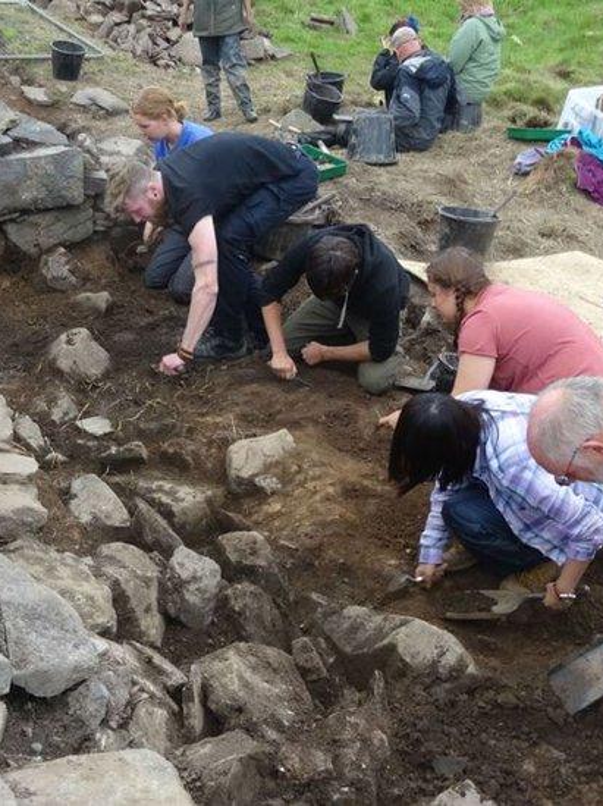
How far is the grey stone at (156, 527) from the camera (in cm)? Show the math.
Endpoints: (131, 499), (175, 550)
Physical size ≈ 27.3 cm
Size in pixels = √((175 − 131)² + (550 − 499)²) = 67 px
Focal length ≈ 1100 px
Distance = focal length × physical size / size in pixels = 1100 × 27.3 / 67 = 448.2 cm
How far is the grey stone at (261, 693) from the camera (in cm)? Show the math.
Endpoints: (202, 690), (309, 691)
Physical size ≈ 34.6 cm
Size in pixels = √((309 − 202)² + (691 − 690)²) = 107 px
Distance = focal length × physical size / size in pixels = 1100 × 34.6 / 107 = 355.7 cm
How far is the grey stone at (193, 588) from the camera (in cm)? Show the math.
Endpoints: (202, 554), (177, 621)
Physical size ≈ 26.3 cm
Size in pixels = √((202 − 177)² + (621 − 554)²) = 72 px
Distance = focal length × physical size / size in pixels = 1100 × 26.3 / 72 = 401.8 cm
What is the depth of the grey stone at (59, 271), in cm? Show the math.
Endpoints: (54, 247), (74, 289)
Physical size ≈ 30.1 cm
Size in pixels = √((74 − 54)² + (289 − 247)²) = 47 px
Distance = focal length × physical size / size in pixels = 1100 × 30.1 / 47 = 704.5 cm
